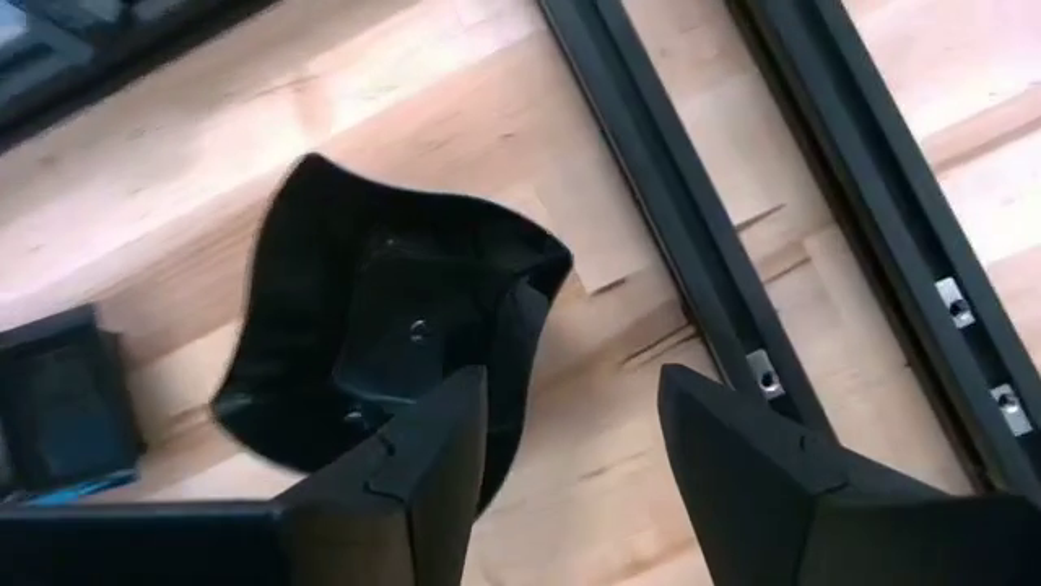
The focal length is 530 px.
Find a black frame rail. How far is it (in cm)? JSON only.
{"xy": [727, 306], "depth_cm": 16.3}
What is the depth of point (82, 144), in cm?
19.8
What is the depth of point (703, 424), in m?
0.084
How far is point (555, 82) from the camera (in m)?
0.179
